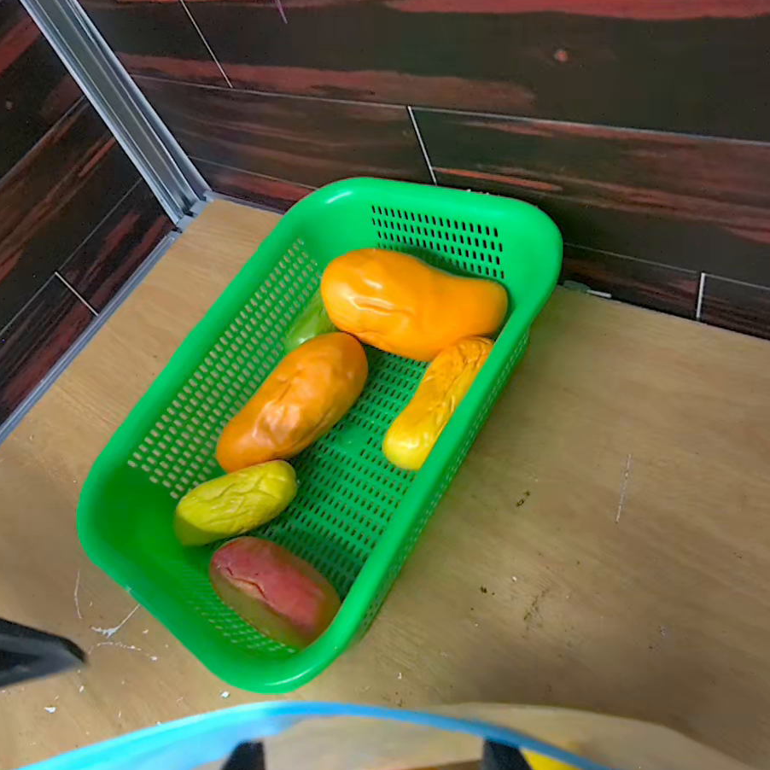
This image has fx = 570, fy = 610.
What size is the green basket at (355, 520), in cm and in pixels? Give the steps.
True size ≈ 37.1 cm
Edges: (178, 639), (434, 187)
Size in pixels = √((434 − 178)² + (639 − 187)²) = 519 px
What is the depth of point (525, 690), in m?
0.363
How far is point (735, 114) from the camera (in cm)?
31.0
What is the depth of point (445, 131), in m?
0.446
